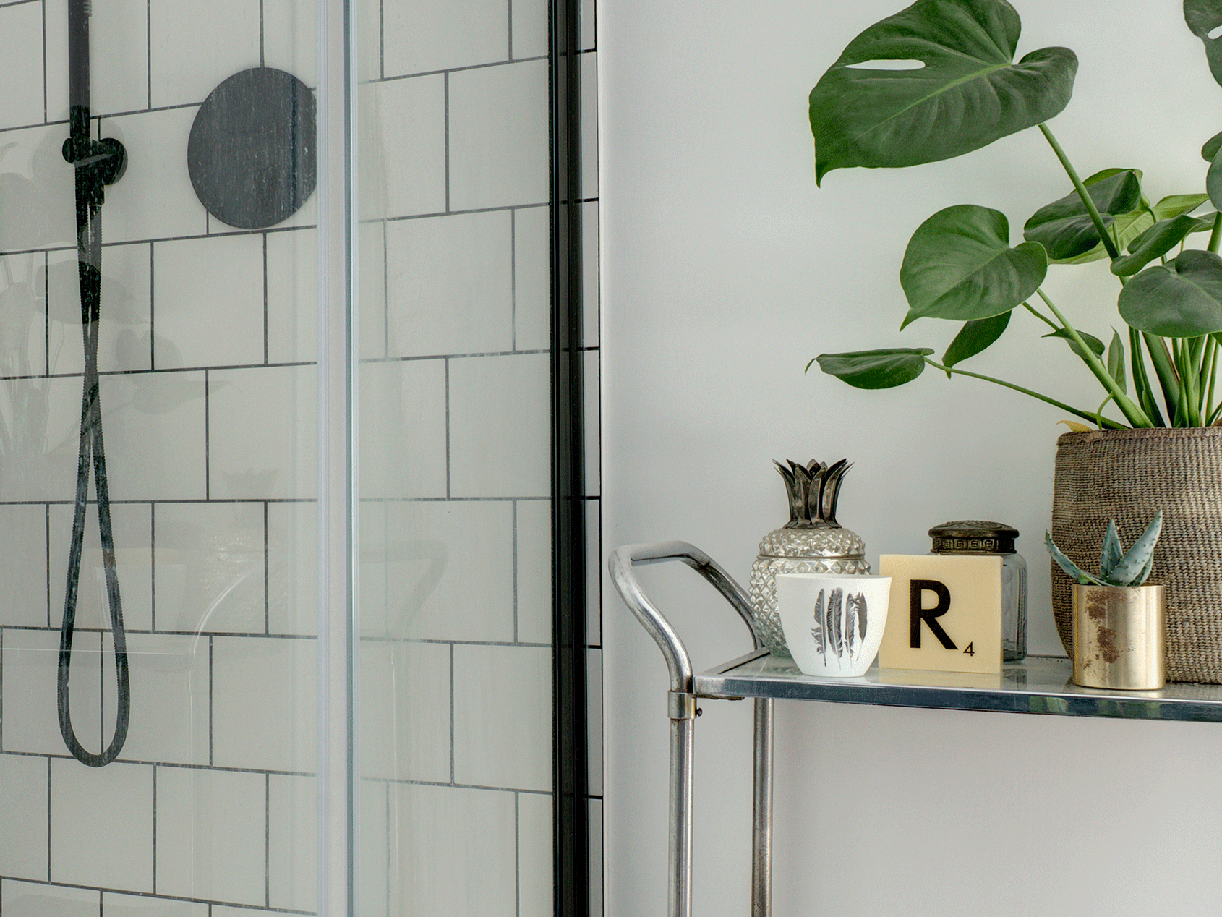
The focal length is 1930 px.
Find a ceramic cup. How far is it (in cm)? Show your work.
Pixel: (831, 621)
Edge pixels: (775, 592), (879, 644)
Apparent size = √((879 - 775)² + (644 - 592)²) = 116 px
Actual size ≈ 10.0 cm
Distance from the camera = focal length × actual size / apparent size = 1930 × 10.0 / 116 = 166.4 cm
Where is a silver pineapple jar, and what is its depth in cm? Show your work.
Pixel: (802, 542)
Edge pixels: (765, 646), (842, 458)
Apparent size = √((842 - 765)² + (646 - 458)²) = 203 px
Actual size ≈ 18.6 cm
Distance from the camera = focal length × actual size / apparent size = 1930 × 18.6 / 203 = 176.8 cm
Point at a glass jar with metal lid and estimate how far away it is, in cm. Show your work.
Pixel: (1008, 572)
Edge pixels: (967, 520), (1025, 654)
Apparent size = √((1025 - 967)² + (654 - 520)²) = 146 px
Actual size ≈ 13.1 cm
Distance from the camera = focal length × actual size / apparent size = 1930 × 13.1 / 146 = 173.2 cm
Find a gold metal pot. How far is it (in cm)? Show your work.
Pixel: (1119, 636)
Edge pixels: (1116, 588), (1121, 686)
Apparent size = √((1121 - 1116)² + (686 - 588)²) = 98 px
Actual size ≈ 8.1 cm
Distance from the camera = focal length × actual size / apparent size = 1930 × 8.1 / 98 = 159.5 cm
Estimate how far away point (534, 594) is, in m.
1.93
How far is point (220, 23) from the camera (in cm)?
140.0
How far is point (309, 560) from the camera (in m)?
1.51
